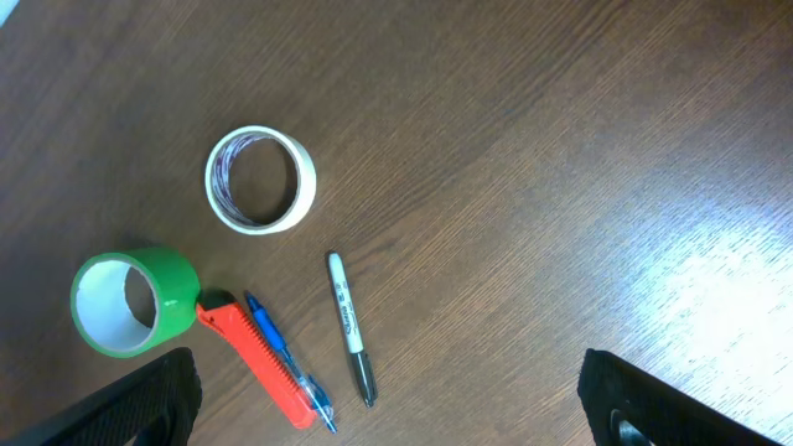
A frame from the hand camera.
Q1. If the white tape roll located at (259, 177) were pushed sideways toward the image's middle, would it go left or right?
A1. right

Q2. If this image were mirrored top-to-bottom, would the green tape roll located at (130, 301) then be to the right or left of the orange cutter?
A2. left

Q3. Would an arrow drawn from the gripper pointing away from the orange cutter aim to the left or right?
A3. right

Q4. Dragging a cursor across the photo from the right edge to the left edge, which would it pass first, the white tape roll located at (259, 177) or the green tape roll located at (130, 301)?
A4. the white tape roll

